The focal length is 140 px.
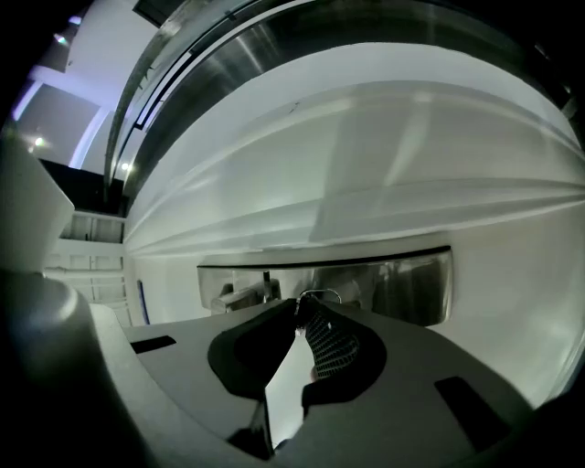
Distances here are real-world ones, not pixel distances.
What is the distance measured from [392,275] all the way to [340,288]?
0.045m

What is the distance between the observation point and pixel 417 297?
0.286 ft

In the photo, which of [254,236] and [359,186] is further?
[254,236]

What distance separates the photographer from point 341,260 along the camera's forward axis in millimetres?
119

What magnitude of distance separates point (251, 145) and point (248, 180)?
0.123ft

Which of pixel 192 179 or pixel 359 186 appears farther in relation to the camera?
pixel 192 179

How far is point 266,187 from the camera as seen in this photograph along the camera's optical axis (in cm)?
11.5

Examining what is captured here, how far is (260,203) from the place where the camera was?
0.117 m

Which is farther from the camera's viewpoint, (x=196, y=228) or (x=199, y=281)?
(x=199, y=281)

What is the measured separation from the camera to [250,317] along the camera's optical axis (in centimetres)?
7.6

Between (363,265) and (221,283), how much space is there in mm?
169

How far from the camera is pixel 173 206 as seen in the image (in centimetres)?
16.9

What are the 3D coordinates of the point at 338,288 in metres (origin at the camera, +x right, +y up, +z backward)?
(0.037, -0.048, -0.111)

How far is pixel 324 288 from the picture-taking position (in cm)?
11.5

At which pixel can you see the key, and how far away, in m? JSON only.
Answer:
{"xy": [313, 295], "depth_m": 0.118}

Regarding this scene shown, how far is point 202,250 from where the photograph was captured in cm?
14.9

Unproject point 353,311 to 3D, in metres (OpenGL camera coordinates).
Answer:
(0.039, -0.053, -0.082)

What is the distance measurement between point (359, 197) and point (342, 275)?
0.065 m
